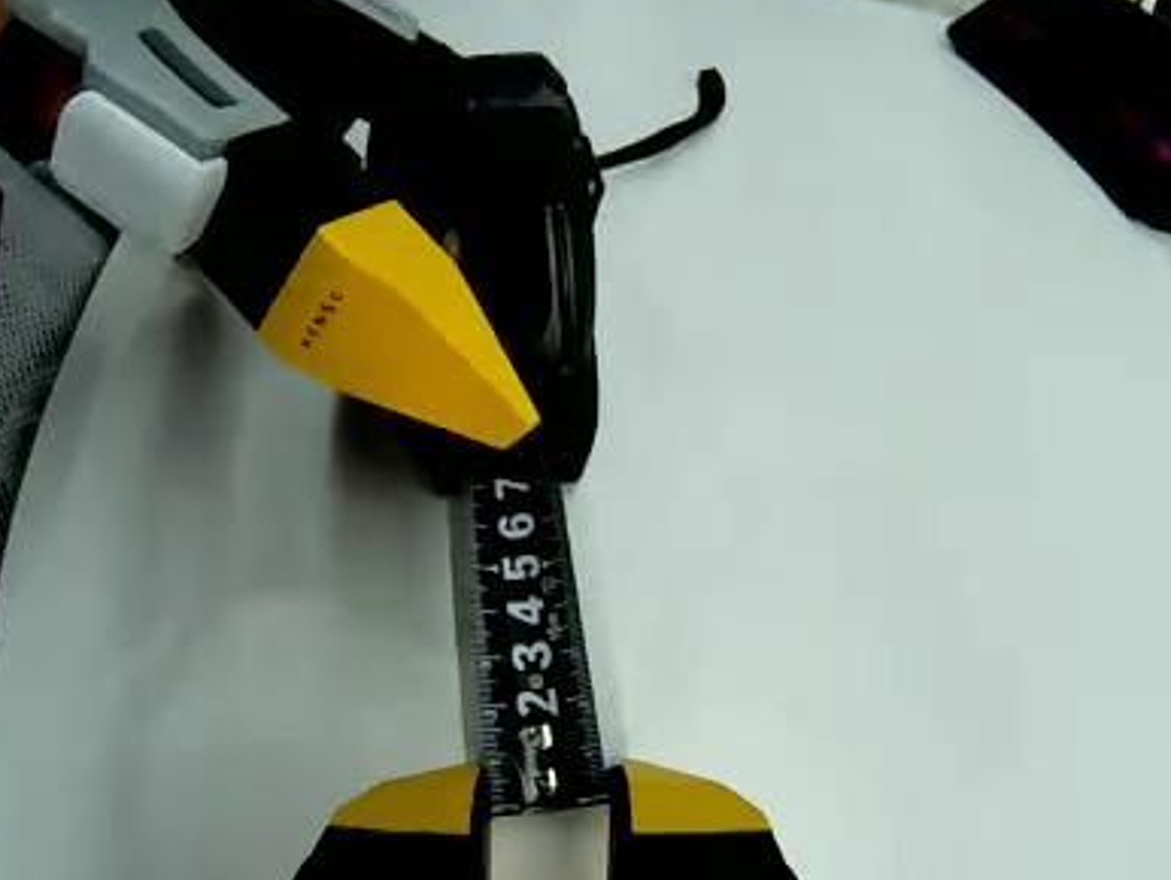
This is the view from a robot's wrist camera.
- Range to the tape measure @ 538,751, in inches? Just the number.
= 4
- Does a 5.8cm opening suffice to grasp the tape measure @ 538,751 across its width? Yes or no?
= Yes
